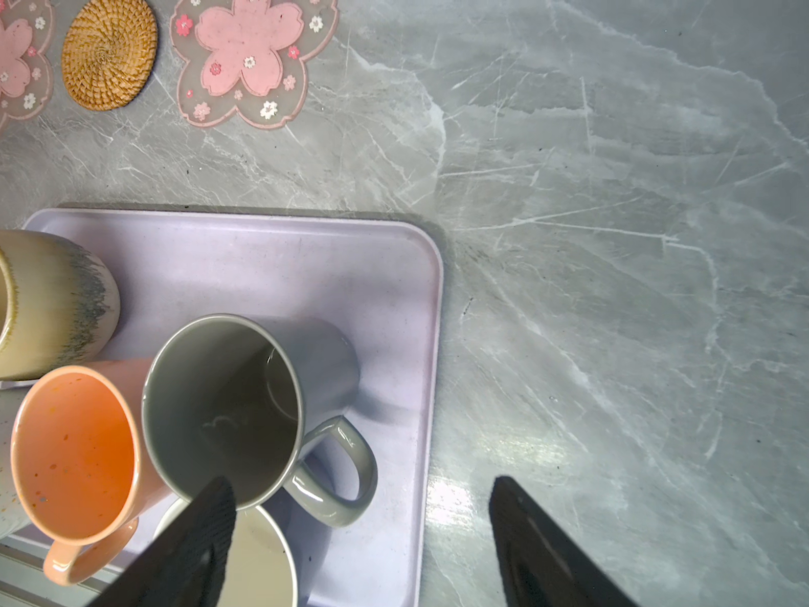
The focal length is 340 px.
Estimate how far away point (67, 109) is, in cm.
33.1
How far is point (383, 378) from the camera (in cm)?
25.1
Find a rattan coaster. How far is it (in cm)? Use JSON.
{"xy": [112, 37], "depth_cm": 32.0}
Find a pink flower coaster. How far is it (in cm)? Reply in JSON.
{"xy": [245, 43], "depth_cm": 29.3}
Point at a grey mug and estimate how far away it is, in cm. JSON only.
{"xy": [251, 385], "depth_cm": 24.4}
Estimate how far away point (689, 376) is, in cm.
21.4
